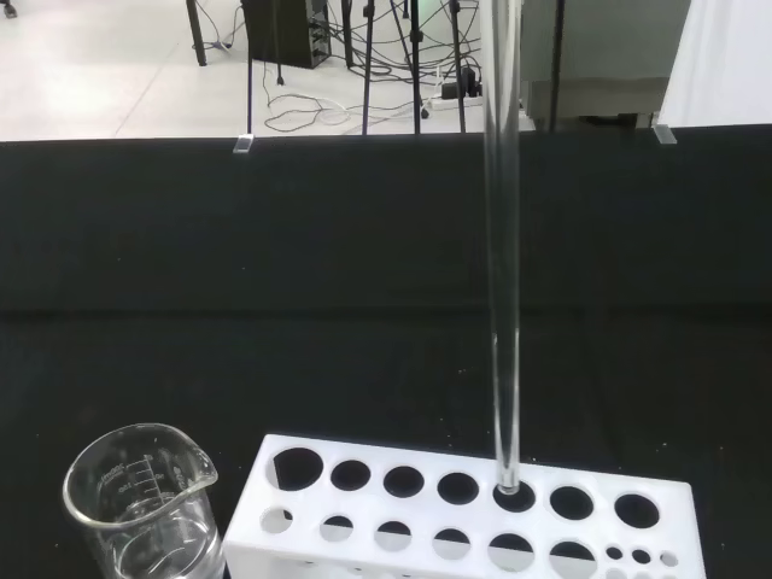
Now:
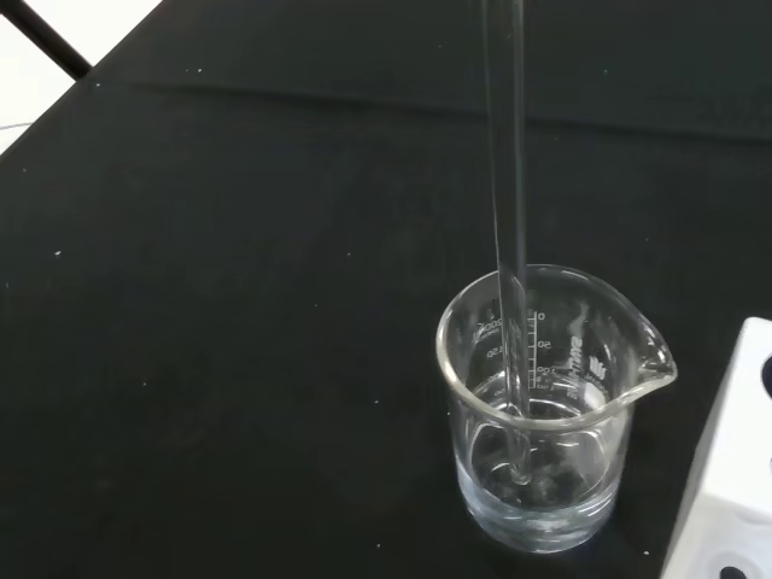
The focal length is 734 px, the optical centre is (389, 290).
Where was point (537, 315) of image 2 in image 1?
[147, 457]
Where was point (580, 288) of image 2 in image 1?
[165, 435]
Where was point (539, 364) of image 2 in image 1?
[162, 490]
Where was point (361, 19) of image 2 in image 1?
[52, 243]
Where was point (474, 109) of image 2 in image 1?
[143, 307]
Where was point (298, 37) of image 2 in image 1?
out of view
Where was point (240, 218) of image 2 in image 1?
out of view
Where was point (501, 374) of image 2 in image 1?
[135, 502]
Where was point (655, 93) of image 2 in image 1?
[274, 281]
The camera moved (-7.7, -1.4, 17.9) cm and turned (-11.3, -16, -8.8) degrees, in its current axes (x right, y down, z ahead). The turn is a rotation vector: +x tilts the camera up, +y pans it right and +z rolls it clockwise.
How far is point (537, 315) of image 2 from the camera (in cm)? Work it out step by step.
In image 1: (147, 457)
Lens distortion: small
With the camera's turn undone = (147, 457) rotated by (11.3, 16, 8.8) degrees = (353, 284)
Parallax in x = 353 − 537 = -184 px
Pixels from centre = 353 − 389 = -36 px
Depth = (focal length × move right − pixels from centre × move ahead) ÷ parallax = (734 × (-7.7) − (-36) × 17.9) ÷ (-184) = (-5651.8 − (-644.4)) ÷ (-184) = -5007.4 ÷ (-184) = 27.2 cm
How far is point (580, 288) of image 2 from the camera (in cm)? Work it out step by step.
In image 1: (165, 435)
Lens distortion: small
With the camera's turn undone = (165, 435) rotated by (11.3, 16, 8.8) degrees = (371, 266)
Parallax in x = 371 − 580 = -209 px
Pixels from centre = 371 − 389 = -18 px
Depth = (focal length × move right − pixels from centre × move ahead) ÷ parallax = (734 × (-7.7) − (-18) × 17.9) ÷ (-209) = (-5651.8 − (-322.2)) ÷ (-209) = -5329.6 ÷ (-209) = 25.5 cm
